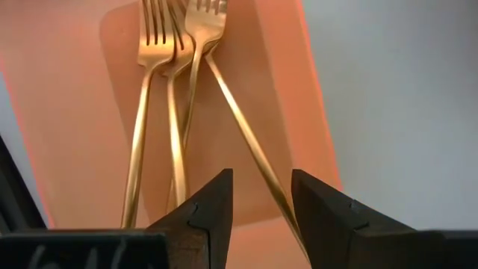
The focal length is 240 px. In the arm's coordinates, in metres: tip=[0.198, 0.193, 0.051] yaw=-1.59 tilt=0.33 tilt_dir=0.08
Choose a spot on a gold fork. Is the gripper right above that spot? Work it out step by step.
Gold fork: pixel (157, 34)
Where the gripper would land: (259, 162)
Error right in the picture ≈ -0.061 m
Error up in the picture ≈ 0.078 m
Picture right, in the arm's axes = (cos(yaw), sin(yaw)) = (cos(-1.59), sin(-1.59)) = (-0.019, -1.000)
Picture up, in the arm's axes = (-sin(yaw), cos(yaw)) = (1.000, -0.019)
Move = error right × picture right + error up × picture up = -0.061 × (-0.019, -1.000) + 0.078 × (1.000, -0.019) = (0.079, 0.060) m
New position = tip + move = (0.198, 0.193) + (0.079, 0.060) = (0.277, 0.253) m
Length of the move = √(0.079² + 0.060²) = 0.099 m
Lined up (within 0.02 m)? 0.099 ≥ 0.02, so no
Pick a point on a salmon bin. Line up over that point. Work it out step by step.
Salmon bin: pixel (72, 71)
Where the gripper would land: (259, 162)
Error right in the picture ≈ -0.126 m
Error up in the picture ≈ 0.063 m
Picture right, in the arm's axes = (cos(yaw), sin(yaw)) = (cos(-1.59), sin(-1.59)) = (-0.019, -1.000)
Picture up, in the arm's axes = (-sin(yaw), cos(yaw)) = (1.000, -0.019)
Move = error right × picture right + error up × picture up = -0.126 × (-0.019, -1.000) + 0.063 × (1.000, -0.019) = (0.065, 0.125) m
New position = tip + move = (0.198, 0.193) + (0.065, 0.125) = (0.263, 0.318) m
Length of the move = √(0.065² + 0.125²) = 0.141 m
Lined up before the move (within 0.02 m)? 0.141 ≥ 0.02, so no
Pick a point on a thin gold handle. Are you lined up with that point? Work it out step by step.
Thin gold handle: pixel (249, 135)
Where the gripper would land: (259, 162)
Error right in the picture ≈ -0.006 m
Error up in the picture ≈ 0.019 m
Picture right, in the arm's axes = (cos(yaw), sin(yaw)) = (cos(-1.59), sin(-1.59)) = (-0.019, -1.000)
Picture up, in the arm's axes = (-sin(yaw), cos(yaw)) = (1.000, -0.019)
Move = error right × picture right + error up × picture up = -0.006 × (-0.019, -1.000) + 0.019 × (1.000, -0.019) = (0.019, 0.006) m
New position = tip + move = (0.198, 0.193) + (0.019, 0.006) = (0.217, 0.199) m
Length of the move = √(0.019² + 0.006²) = 0.01992 m
Lined up (within 0.02 m)? 0.01992 < 0.02, so yes
